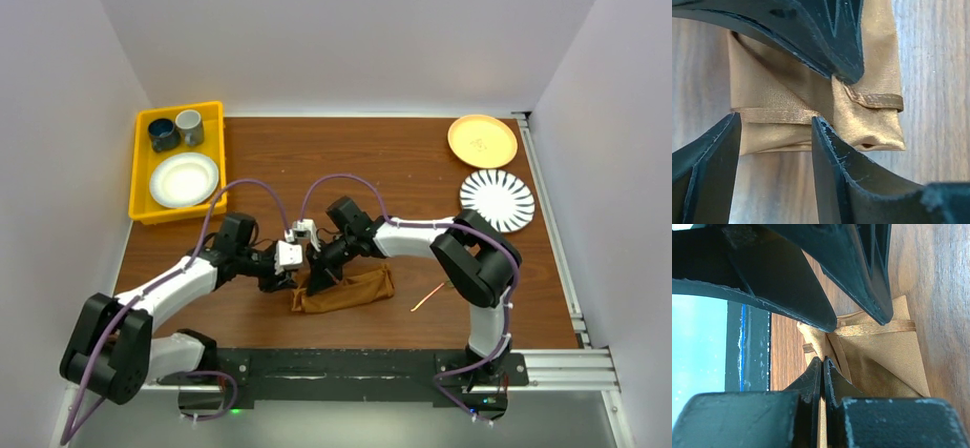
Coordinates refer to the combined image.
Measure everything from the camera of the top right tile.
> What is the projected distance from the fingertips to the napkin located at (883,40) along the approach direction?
6.3 centimetres
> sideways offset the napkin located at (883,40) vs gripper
right: 6.7 centimetres
